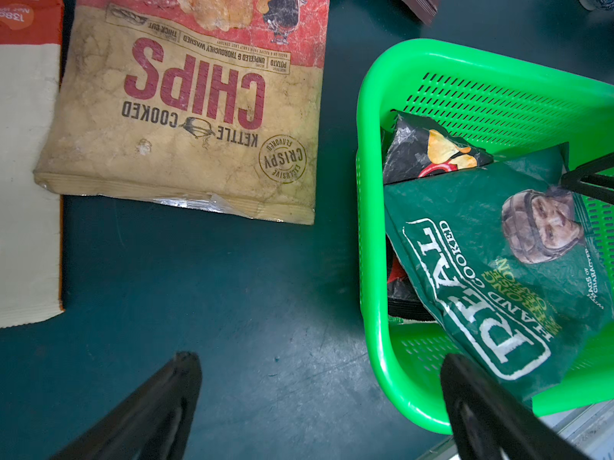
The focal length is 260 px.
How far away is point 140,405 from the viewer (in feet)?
0.24

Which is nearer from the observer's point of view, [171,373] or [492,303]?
[171,373]

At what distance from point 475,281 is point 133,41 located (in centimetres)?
35.1

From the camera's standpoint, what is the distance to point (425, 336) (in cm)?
24.4

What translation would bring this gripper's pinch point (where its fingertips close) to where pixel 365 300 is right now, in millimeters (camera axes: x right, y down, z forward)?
(32, -5, 70)

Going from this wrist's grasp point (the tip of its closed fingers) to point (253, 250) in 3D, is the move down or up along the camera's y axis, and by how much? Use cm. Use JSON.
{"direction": "up", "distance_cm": 3.1}

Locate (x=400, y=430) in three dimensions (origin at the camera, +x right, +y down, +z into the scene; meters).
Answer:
(0.093, 0.186, 0.254)

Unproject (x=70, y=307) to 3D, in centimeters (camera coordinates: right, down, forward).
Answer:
(-17.7, 5.4, 20.6)

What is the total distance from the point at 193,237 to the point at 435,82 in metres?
0.24

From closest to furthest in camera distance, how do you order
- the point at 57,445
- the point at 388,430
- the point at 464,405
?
the point at 464,405 < the point at 57,445 < the point at 388,430

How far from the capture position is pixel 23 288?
0.20 meters

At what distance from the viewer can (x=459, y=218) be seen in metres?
0.24

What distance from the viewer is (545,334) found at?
0.19 m

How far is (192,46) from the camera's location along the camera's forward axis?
0.761 feet

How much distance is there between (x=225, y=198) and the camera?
22.5cm

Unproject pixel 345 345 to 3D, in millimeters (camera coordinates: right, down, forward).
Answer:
(38, 104, 249)

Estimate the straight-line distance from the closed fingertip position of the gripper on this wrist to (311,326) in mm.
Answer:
152

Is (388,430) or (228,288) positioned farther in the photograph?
(388,430)

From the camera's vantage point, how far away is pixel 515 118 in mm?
242

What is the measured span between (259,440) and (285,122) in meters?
0.26

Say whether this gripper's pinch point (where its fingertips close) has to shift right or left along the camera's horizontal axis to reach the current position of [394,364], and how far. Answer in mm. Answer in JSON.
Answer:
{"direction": "right", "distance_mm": 49}

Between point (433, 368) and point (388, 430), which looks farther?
point (388, 430)

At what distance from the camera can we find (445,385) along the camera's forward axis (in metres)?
0.09

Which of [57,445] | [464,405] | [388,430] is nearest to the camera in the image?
[464,405]

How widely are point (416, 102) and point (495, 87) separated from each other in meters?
0.07

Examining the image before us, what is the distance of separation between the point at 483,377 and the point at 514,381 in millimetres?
140

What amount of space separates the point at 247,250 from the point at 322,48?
20.2 centimetres
